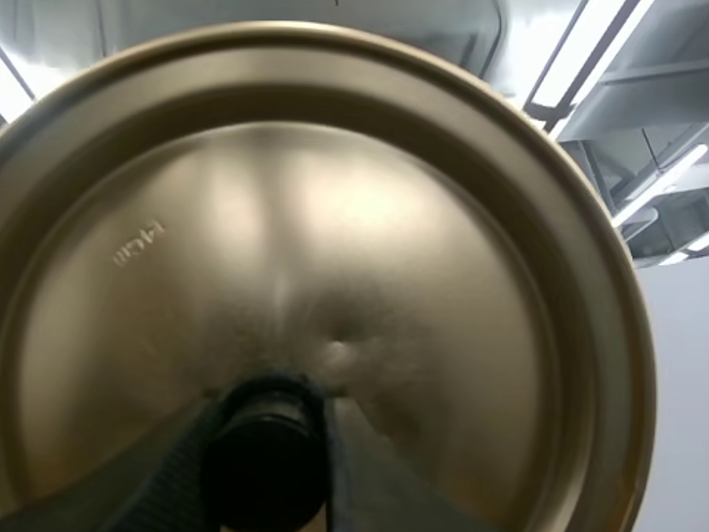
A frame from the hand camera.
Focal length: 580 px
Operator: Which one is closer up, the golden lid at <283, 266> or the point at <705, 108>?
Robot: Should be the golden lid at <283, 266>.
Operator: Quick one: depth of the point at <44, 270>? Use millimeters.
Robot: Estimated at 150 mm.
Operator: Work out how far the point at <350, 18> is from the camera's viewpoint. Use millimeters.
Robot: Its depth is about 1854 mm.
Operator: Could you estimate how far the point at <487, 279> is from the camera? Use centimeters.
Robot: About 16.0 cm.
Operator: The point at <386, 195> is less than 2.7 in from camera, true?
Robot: No.
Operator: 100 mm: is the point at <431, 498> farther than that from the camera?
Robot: No.
